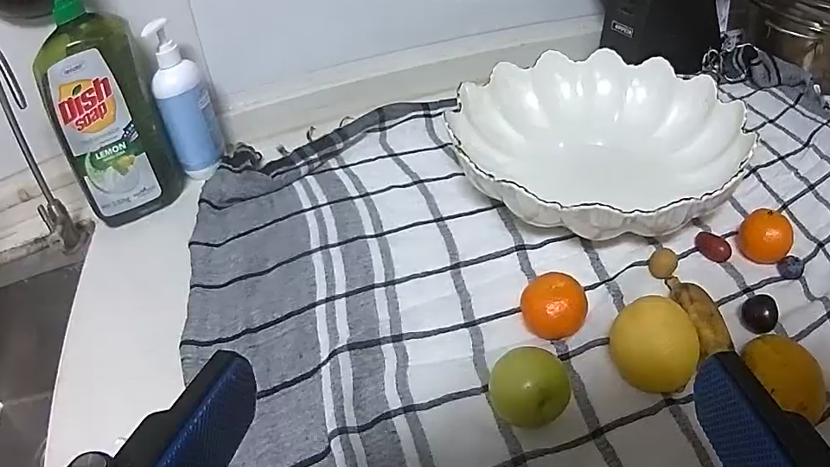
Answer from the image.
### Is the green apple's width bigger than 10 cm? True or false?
False

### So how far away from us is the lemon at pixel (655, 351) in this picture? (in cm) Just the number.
29.1

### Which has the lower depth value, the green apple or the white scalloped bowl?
green apple

